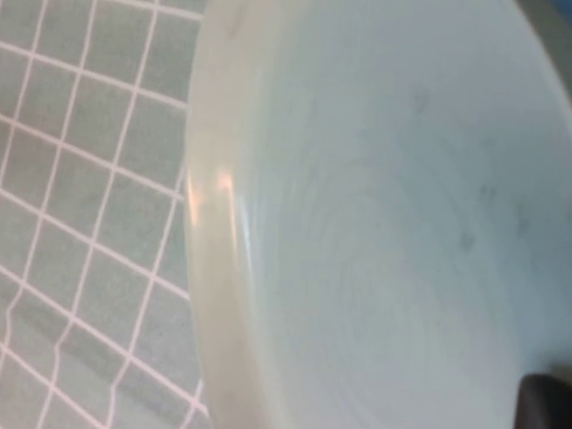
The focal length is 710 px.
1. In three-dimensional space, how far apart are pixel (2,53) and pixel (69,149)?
Approximately 8.9 centimetres.
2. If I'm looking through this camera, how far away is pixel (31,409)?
Approximately 37.5 centimetres.
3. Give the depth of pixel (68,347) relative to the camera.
Approximately 36.0 centimetres.
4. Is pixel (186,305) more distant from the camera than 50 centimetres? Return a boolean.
False
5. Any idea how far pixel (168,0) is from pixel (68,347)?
Approximately 17.7 centimetres.
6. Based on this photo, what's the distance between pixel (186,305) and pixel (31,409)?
Approximately 12.5 centimetres.
